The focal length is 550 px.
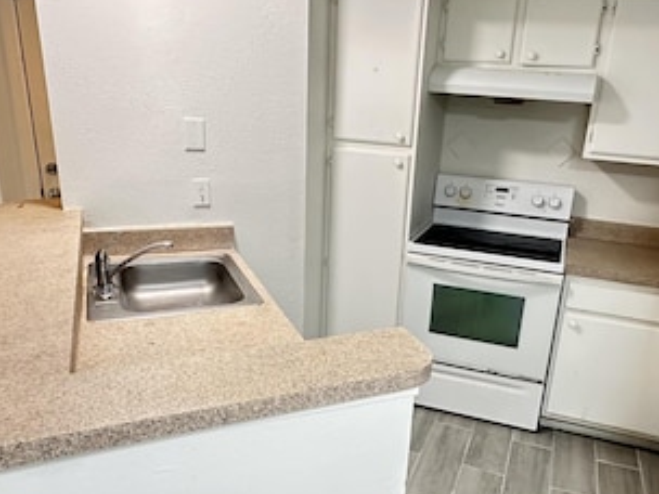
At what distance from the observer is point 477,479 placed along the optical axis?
2200 mm

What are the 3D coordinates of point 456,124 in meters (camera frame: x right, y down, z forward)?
(0.70, -0.65, 2.96)

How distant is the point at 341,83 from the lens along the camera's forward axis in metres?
2.57

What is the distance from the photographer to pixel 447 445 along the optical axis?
2430mm

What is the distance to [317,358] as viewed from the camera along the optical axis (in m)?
1.03

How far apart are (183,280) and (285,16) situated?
1135 mm

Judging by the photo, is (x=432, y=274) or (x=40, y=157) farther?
(x=40, y=157)

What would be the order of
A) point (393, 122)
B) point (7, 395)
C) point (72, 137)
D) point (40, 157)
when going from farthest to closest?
point (40, 157) > point (393, 122) > point (72, 137) > point (7, 395)

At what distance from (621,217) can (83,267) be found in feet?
8.17

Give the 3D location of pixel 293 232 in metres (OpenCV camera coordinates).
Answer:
(-0.15, -0.05, 2.54)

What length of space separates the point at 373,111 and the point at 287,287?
2.99 feet

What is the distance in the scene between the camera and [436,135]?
2.87 meters

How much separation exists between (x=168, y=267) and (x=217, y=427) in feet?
4.45

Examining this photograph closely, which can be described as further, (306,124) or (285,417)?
(306,124)

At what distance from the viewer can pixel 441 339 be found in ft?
8.57

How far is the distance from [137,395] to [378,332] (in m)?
0.48

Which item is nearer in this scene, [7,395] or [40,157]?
[7,395]

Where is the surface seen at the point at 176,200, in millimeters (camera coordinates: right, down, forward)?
(-610, -178, 2317)

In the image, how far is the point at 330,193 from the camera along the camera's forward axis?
272 cm

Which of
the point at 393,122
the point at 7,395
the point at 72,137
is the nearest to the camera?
the point at 7,395

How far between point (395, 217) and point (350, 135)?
442mm

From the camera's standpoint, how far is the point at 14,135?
310 cm

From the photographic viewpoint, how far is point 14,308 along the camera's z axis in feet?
4.29
